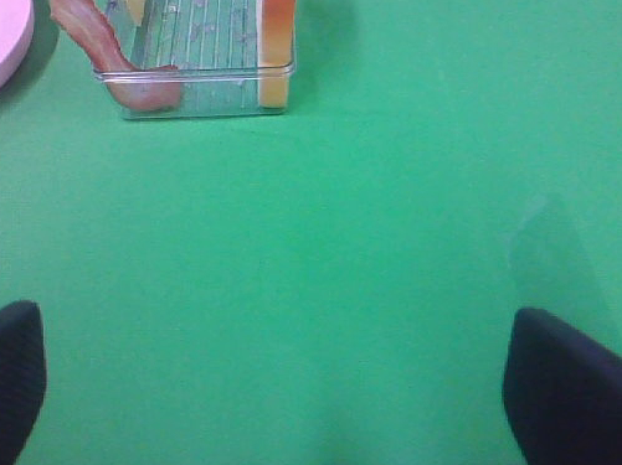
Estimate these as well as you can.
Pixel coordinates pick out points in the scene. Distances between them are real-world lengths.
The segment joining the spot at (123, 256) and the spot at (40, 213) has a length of 0.065 metres.
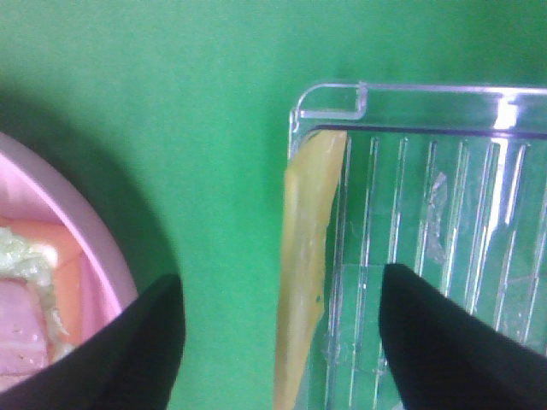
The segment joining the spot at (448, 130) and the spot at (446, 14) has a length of 0.043 metres.
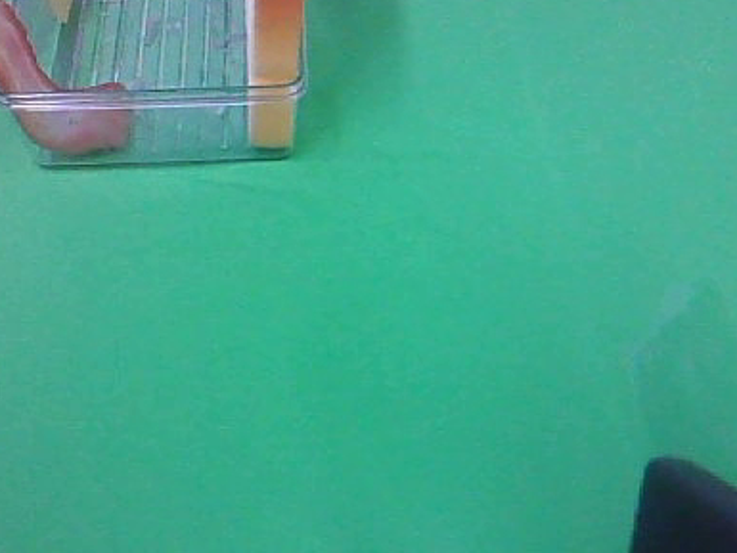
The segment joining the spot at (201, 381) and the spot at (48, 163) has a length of 0.134 metres.
